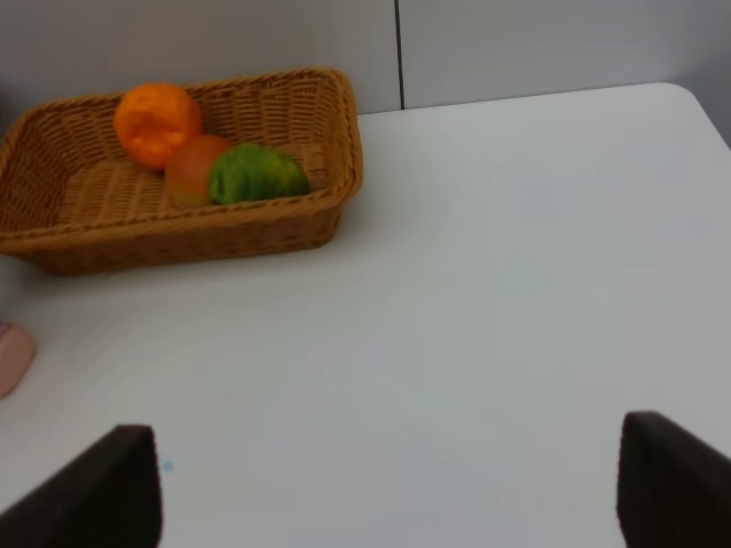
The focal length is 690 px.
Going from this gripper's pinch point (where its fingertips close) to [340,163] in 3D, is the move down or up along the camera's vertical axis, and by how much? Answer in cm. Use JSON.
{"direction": "up", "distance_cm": 12.4}

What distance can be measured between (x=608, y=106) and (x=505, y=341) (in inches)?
12.03

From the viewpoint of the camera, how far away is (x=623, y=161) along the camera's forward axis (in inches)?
23.50

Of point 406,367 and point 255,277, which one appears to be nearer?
point 406,367

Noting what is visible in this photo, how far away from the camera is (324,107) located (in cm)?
62.2

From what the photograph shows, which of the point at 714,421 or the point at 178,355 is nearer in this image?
the point at 714,421

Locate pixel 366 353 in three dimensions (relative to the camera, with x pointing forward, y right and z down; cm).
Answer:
(48.0, 0.2, 5.2)

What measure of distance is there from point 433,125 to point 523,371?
0.300m

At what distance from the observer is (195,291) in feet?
1.768

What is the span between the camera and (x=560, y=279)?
1.672ft

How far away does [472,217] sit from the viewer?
56.8 centimetres

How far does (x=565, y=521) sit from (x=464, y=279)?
194 millimetres

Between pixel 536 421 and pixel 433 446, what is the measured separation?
0.217 ft

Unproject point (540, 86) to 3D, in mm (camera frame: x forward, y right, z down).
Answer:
(671, 172, -186)

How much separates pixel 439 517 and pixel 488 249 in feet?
0.730

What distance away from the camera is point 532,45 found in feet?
2.080

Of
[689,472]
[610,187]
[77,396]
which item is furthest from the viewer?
[610,187]

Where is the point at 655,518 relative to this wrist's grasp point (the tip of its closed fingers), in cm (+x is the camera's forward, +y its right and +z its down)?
(-1.5, 3.9, 0.6)

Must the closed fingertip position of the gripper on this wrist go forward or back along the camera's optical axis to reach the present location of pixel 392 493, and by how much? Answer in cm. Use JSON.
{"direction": "forward", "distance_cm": 28.6}

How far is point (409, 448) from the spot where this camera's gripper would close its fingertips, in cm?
31.5

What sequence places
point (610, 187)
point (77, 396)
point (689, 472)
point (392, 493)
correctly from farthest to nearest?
point (610, 187) → point (77, 396) → point (392, 493) → point (689, 472)

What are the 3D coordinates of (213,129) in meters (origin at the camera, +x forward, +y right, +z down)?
(0.638, -0.139, -0.138)

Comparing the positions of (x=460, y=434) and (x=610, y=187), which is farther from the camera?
(x=610, y=187)

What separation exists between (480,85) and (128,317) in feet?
1.276

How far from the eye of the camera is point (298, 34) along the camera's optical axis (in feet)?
2.003

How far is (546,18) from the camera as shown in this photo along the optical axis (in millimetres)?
613

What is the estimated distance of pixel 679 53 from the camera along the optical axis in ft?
2.124
